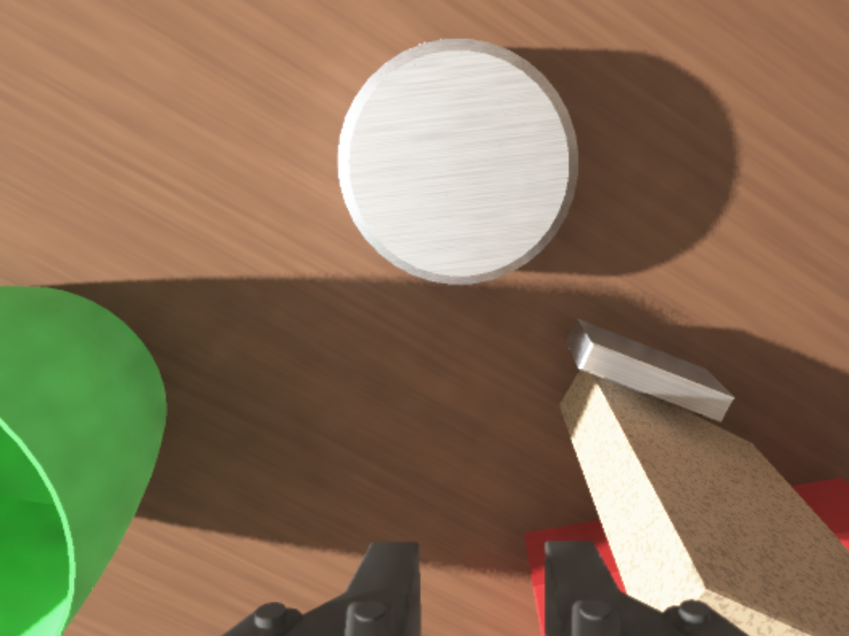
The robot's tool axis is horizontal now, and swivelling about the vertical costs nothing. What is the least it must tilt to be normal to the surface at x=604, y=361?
About 90 deg

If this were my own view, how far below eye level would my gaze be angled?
About 74 deg

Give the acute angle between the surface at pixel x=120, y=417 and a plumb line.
About 6 deg

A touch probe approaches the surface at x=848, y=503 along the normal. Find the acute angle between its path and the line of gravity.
About 90 deg

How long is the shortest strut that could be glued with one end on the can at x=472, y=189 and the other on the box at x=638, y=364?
About 39 mm

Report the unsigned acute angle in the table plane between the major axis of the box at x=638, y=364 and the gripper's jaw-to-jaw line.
About 23 deg

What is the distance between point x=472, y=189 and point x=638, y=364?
About 92 mm

